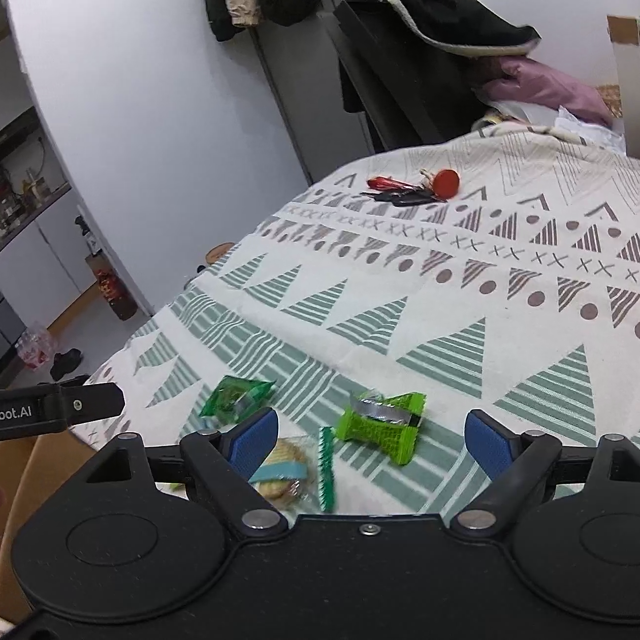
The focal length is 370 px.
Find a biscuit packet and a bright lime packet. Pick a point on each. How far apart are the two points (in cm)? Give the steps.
Biscuit packet: at (286, 469), depth ≈ 22.0 cm
Bright lime packet: at (383, 428), depth ≈ 22.0 cm
Gap in the image plane ≈ 6.9 cm
Depth gap = 22.0 - 22.0 = 0.0 cm
Total distance = √(gap in the image plane² + depth gap²) = √(6.9² + 0.0²) = 6.9 cm
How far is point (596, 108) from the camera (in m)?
0.561
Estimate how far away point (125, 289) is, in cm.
152.1
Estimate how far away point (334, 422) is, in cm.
26.0
